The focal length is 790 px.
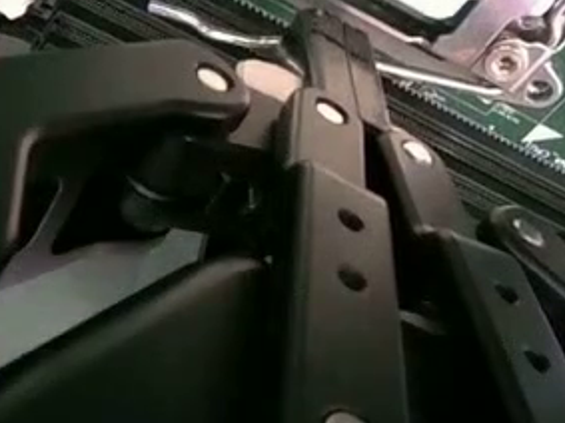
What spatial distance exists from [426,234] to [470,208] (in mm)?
89

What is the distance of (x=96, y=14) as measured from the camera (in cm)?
16.7

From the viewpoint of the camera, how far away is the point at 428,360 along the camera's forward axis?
92mm

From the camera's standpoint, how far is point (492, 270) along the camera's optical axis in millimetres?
100

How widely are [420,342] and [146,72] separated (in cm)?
4.9

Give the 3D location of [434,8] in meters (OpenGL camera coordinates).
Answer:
(0.029, 0.039, -0.149)

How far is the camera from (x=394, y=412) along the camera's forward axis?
7.2 cm

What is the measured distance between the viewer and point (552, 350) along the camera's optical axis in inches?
3.58

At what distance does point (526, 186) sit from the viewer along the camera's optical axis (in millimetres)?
183

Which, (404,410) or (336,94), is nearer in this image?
(404,410)

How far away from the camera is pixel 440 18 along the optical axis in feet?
0.496

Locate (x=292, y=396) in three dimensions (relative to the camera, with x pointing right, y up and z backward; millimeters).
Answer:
(1, -15, -68)

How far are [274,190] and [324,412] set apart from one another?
40mm

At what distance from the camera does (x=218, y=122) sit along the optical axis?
0.108 m

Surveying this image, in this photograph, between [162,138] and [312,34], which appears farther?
[312,34]

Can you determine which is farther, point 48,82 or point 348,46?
point 348,46

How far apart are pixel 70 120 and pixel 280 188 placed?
1.07 inches

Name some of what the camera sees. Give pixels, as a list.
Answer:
- thin silvery wire lever (222, 34)
